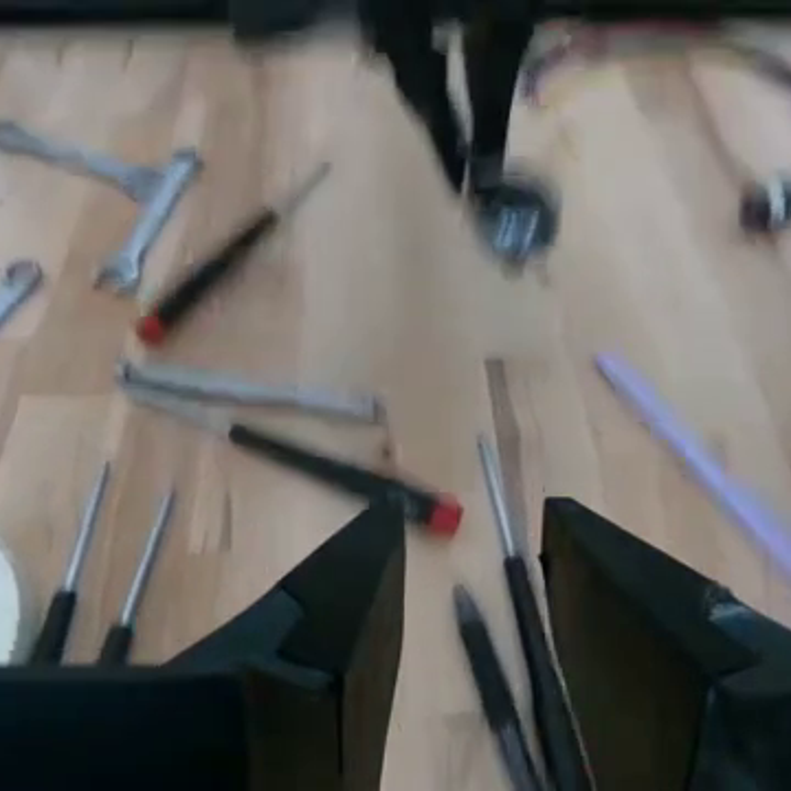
Query: Operator check: the black-handled screwdriver at x=119, y=640 left or right of TCP?
(A) left
(B) right
Result: (A)
Query: In gripper-forward terms, how far away is the black-handled screwdriver at x=119, y=640 from the tips?
(A) 23.3 centimeters
(B) 11.8 centimeters
Result: (B)
Query: Is the red cap at x=444, y=517 inside 10 centimeters of the manipulator's finger tips?
(A) Yes
(B) No
Result: (B)
Query: Based on the wrist camera, what up or down move of the end effector aligns it with the black-handled screwdriver at x=119, y=640?
(A) 12.0 centimeters down
(B) 12.0 centimeters up
Result: (A)
